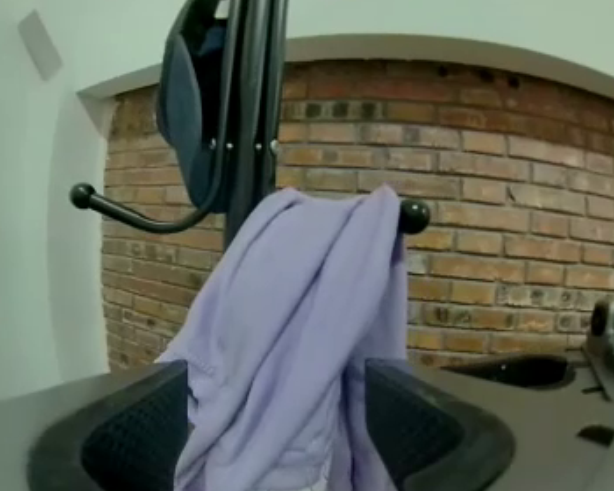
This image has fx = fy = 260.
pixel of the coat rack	column 258, row 2
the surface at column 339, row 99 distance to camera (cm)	58.9
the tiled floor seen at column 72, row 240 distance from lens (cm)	Not in frame.
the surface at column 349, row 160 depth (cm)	59.8
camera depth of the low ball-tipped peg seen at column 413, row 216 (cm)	14.9
